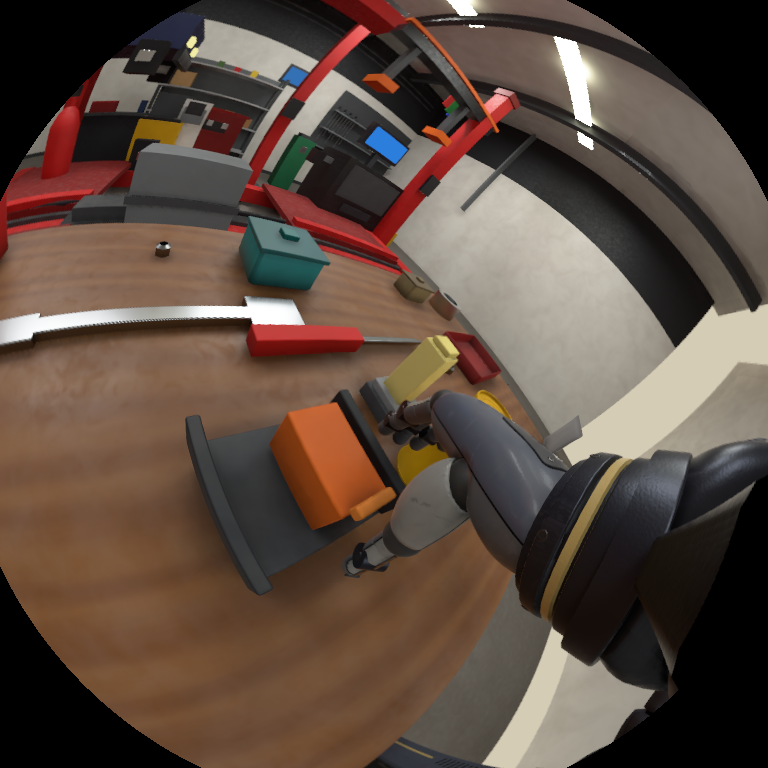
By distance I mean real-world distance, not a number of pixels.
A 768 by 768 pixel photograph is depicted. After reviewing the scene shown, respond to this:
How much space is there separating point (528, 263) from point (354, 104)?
5.735 meters

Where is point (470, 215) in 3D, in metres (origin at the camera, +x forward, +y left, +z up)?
(4.754, -1.978, 3.853)

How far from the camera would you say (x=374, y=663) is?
127 millimetres

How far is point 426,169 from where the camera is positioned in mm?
3025

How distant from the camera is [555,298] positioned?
13.045ft

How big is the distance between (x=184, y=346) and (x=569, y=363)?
17.426 feet

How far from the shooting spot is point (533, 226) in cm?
393.7

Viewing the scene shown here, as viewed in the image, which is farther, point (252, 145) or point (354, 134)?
point (354, 134)

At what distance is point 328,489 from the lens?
0.130 meters

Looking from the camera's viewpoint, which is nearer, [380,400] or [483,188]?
[380,400]

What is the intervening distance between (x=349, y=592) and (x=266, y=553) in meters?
0.098

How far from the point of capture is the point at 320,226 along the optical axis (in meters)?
2.227

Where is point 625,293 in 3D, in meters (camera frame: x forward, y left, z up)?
(3.012, -4.452, 1.668)

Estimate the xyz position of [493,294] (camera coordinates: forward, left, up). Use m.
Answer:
(4.791, -2.283, 1.866)

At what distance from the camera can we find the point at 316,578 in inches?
6.48

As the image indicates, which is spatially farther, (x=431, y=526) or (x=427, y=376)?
(x=427, y=376)

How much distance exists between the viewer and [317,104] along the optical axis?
3.247m

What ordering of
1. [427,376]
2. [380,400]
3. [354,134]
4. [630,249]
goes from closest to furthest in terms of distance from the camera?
[427,376] < [380,400] < [630,249] < [354,134]

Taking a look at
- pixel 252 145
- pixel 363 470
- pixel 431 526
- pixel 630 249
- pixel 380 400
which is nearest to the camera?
pixel 431 526

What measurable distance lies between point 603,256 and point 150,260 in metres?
5.805

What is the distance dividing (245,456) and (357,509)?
0.091 meters

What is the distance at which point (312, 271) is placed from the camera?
15.05 inches

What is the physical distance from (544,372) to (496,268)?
2.351m
